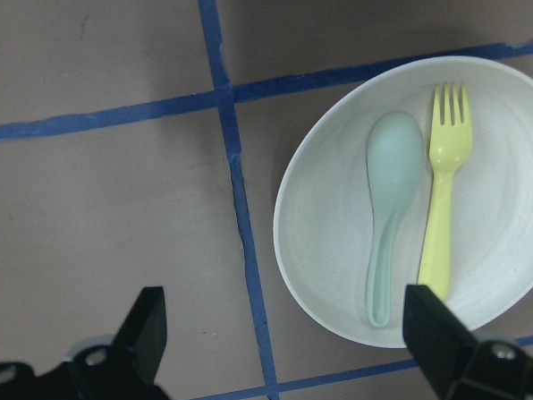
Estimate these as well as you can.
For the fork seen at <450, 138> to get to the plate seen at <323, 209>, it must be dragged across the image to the left.
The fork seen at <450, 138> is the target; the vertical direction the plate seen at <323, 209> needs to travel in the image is up.
